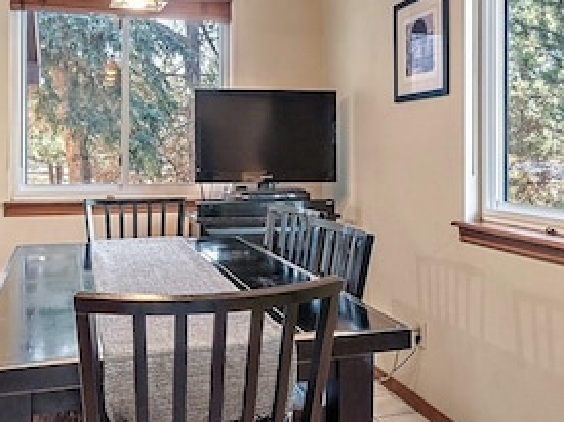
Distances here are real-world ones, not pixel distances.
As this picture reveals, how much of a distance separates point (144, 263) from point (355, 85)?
1.88 metres

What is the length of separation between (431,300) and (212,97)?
1.53 meters

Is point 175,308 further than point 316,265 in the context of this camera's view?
No

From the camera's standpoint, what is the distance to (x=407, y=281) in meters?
3.14

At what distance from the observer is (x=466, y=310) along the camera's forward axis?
8.88ft

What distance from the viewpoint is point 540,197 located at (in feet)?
8.09

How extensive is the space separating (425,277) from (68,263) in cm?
163

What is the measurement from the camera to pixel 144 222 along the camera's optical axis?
3.52 metres

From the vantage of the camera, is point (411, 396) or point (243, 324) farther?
point (411, 396)

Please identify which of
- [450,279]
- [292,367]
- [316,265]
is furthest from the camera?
[450,279]

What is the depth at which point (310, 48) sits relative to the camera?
3.87 meters

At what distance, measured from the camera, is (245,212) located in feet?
10.9

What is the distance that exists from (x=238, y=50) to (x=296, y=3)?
1.60ft

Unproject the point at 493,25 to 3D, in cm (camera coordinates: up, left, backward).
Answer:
(76, -84, -256)

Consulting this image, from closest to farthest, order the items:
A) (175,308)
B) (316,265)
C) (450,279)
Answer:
(175,308) < (316,265) < (450,279)

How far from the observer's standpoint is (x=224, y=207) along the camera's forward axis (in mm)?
3311

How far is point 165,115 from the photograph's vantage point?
366 cm

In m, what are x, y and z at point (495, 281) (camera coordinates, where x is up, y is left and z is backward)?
(-0.26, -0.80, -2.51)

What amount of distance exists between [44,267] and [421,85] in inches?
72.4

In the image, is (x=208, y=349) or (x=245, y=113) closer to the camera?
(x=208, y=349)

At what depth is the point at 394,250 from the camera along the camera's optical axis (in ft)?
10.6

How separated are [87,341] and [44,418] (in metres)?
0.66

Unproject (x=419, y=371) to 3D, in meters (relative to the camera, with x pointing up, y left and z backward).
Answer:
(-0.74, -0.62, -3.08)
